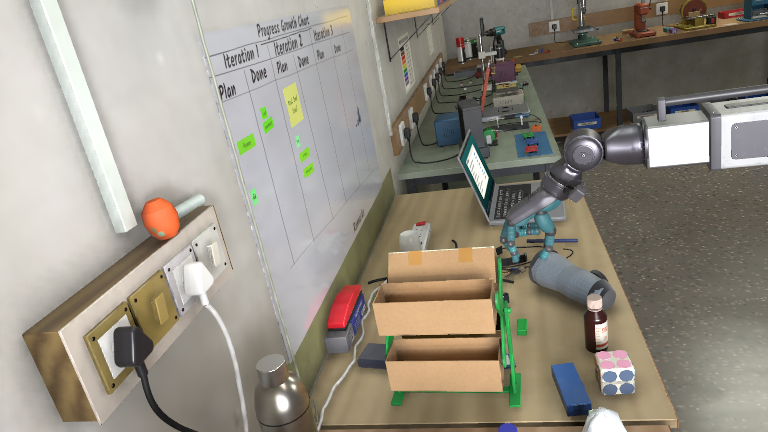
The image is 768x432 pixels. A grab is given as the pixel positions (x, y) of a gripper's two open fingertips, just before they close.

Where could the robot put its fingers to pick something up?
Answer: [[591, 376], [637, 373]]

